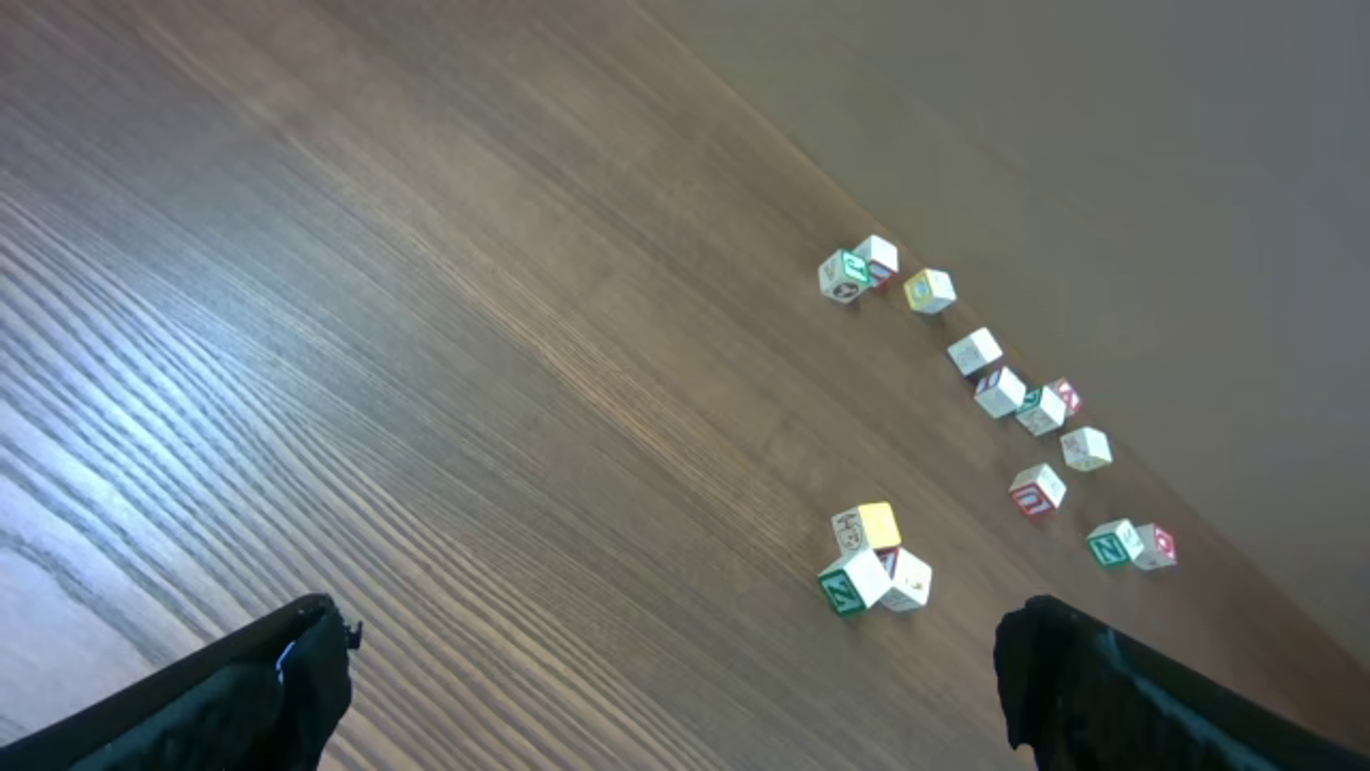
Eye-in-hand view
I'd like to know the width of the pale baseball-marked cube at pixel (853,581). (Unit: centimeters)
4.2 centimetres
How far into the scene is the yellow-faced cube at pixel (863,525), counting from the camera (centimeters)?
46.5 centimetres
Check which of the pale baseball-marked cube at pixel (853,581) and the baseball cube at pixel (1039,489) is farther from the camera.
the baseball cube
